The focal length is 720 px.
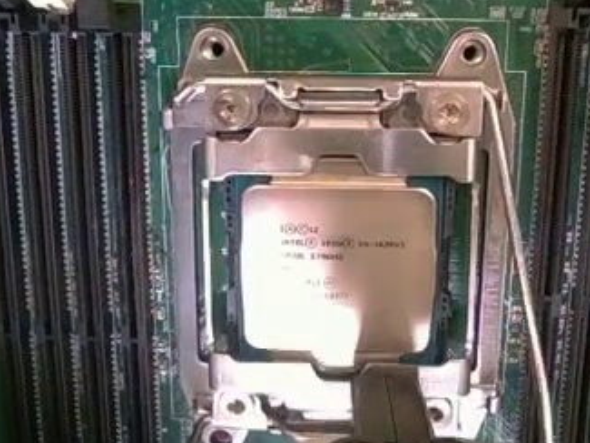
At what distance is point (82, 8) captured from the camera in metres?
0.136

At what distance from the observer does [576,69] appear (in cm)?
14.6

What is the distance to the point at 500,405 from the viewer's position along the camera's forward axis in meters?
0.168

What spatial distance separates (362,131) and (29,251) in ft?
0.269

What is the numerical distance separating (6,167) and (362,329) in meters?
0.088

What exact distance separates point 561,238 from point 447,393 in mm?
44

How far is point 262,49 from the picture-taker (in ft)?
0.506

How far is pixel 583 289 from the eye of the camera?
15.7 cm

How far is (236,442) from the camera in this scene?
17.8cm

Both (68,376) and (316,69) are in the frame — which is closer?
(316,69)

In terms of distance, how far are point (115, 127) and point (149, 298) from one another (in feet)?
0.135

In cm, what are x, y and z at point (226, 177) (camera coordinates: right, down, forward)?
(-1.5, -1.0, 15.5)

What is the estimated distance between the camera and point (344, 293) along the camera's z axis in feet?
0.518

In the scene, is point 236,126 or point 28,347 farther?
point 28,347

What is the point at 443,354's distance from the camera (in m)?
0.162

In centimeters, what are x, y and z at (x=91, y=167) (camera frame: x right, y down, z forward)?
(-4.5, -1.2, 16.0)
